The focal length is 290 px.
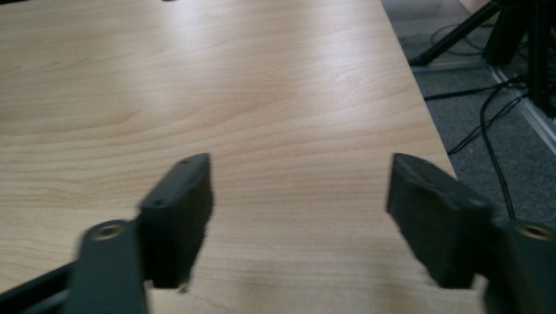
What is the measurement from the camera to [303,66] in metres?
0.221

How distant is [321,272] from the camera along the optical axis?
0.116 meters

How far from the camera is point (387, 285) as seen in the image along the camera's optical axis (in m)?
0.109

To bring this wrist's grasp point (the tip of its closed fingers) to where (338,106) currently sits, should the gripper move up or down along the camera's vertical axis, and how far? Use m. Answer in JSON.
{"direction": "up", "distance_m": 0.039}

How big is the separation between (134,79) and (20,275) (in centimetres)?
16.8

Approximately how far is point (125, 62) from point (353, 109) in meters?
0.225

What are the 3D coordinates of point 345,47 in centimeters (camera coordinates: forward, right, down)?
(22.9, 5.5, -8.8)

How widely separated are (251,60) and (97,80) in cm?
14.3

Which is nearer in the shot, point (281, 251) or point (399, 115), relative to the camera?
point (281, 251)

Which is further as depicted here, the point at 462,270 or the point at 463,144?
the point at 463,144

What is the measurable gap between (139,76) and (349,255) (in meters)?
0.229

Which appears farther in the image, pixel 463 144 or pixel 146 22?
pixel 463 144

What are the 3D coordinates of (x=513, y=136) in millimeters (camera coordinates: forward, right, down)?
(985, 822, -70)

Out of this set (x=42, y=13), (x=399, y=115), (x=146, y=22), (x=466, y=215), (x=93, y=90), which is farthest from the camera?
(x=42, y=13)

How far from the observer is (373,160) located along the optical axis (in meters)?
0.150

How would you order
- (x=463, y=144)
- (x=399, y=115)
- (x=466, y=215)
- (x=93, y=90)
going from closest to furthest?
(x=466, y=215), (x=399, y=115), (x=93, y=90), (x=463, y=144)

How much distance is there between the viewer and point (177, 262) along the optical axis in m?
0.071

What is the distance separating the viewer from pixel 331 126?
0.563ft

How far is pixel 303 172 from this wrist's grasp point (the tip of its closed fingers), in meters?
0.040

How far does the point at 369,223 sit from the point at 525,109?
1271mm

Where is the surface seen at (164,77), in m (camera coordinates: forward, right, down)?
(0.241, -0.096, -0.067)

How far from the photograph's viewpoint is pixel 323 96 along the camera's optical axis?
19.2 cm

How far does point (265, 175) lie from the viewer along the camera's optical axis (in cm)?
15.4

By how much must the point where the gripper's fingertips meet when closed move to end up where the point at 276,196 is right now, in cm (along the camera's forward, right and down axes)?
(3.1, -1.0, 1.4)

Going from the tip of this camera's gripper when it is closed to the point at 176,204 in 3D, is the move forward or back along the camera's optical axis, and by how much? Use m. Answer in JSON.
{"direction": "back", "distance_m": 0.043}

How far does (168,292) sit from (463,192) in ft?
0.371

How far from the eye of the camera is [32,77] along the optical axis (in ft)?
0.923
